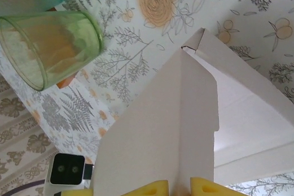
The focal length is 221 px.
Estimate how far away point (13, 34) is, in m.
0.241
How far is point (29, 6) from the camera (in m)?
0.248
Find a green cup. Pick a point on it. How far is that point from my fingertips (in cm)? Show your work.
Where the fingertips would meet: at (179, 190), depth ≈ 9.3 cm
Green cup: at (47, 44), depth ≈ 22.2 cm
Forward = object depth − fingertip depth = 22.2 − 9.3 = 12.9 cm
Right of the fingertips ≈ -13.3 cm
Down from the fingertips ≈ -9.8 cm
Total distance = √(forward² + right² + down²) = √(12.9² + (-13.3)² + (-9.8)²) = 21.0 cm
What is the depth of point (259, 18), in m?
0.166
